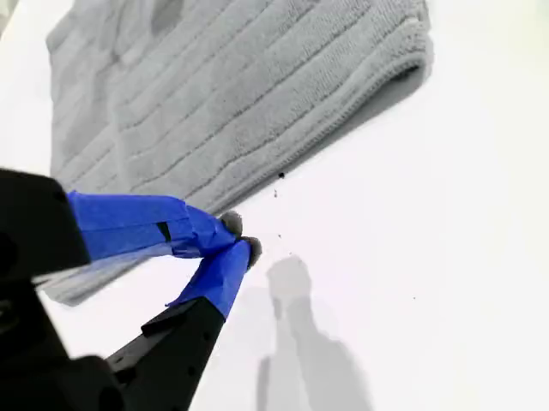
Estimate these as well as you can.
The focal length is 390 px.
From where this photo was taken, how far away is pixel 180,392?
About 8.0 centimetres.
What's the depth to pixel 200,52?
About 24.3 centimetres.
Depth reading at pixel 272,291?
About 16.1 centimetres.
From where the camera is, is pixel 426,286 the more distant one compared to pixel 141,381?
Yes.
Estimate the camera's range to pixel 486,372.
About 11.0 centimetres.
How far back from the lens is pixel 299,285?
About 15.4 centimetres.
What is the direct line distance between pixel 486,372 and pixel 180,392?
About 8.5 centimetres.
